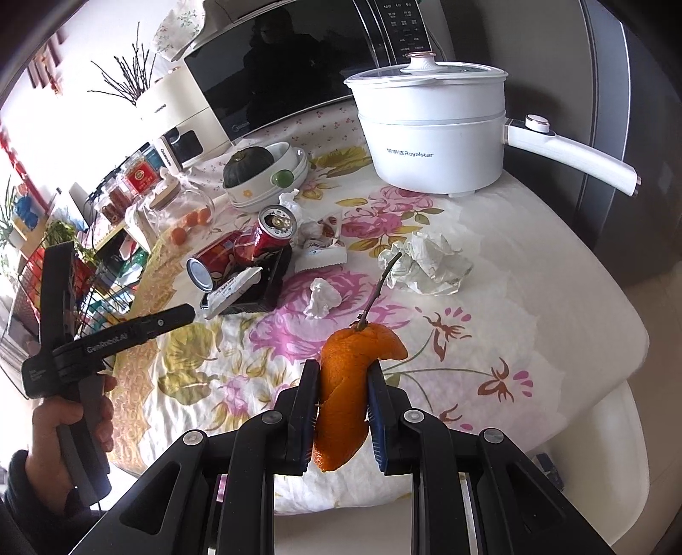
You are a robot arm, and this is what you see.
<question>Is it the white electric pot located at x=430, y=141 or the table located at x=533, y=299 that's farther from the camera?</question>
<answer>the white electric pot</answer>
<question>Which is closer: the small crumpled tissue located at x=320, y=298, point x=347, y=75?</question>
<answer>the small crumpled tissue located at x=320, y=298</answer>
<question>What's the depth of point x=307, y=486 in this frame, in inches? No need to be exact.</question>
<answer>around 7 inches</answer>
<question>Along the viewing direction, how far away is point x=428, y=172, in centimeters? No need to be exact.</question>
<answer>around 30 centimeters</answer>
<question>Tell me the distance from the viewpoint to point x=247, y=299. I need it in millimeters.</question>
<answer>around 290 millimeters</answer>
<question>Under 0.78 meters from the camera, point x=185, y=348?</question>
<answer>yep</answer>
